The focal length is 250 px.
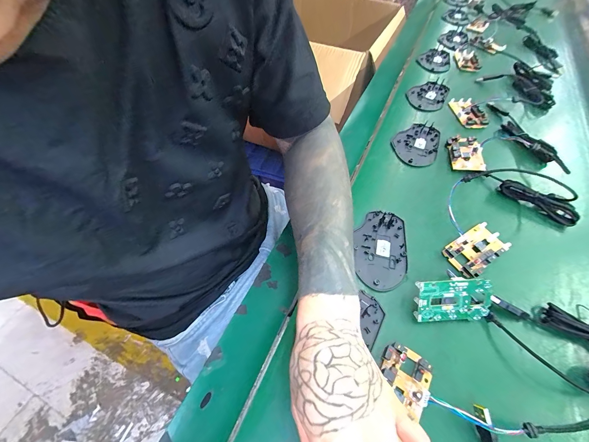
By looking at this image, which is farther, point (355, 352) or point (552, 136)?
point (552, 136)

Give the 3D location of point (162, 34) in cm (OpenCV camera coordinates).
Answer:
(-8.6, -12.2, 16.7)

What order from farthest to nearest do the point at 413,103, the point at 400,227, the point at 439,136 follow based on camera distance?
1. the point at 413,103
2. the point at 439,136
3. the point at 400,227

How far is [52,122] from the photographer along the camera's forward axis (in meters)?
0.141

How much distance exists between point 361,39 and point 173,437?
3.813 ft

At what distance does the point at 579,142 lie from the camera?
0.495 metres

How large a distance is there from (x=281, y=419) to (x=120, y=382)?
3.083 feet

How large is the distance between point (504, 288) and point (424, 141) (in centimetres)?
25.6

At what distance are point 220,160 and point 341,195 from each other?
132 mm

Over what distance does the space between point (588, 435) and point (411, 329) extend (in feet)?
0.536

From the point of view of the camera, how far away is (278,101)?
0.257 m

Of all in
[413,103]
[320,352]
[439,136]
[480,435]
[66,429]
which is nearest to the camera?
[320,352]

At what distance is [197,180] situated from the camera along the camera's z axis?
10.21 inches

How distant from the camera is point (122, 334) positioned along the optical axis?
0.948 meters

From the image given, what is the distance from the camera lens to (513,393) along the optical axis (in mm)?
248

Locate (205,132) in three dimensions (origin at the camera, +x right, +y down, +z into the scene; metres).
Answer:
(-0.080, -0.079, 0.228)

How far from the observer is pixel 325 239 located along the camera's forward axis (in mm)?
238

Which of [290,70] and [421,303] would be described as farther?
[421,303]

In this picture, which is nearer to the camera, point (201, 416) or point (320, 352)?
point (320, 352)

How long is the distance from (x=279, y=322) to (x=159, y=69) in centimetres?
24.4

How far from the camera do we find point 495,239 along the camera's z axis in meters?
0.329

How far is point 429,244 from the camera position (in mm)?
339

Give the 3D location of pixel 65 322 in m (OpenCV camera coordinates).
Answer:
(-0.855, 0.379, 0.951)
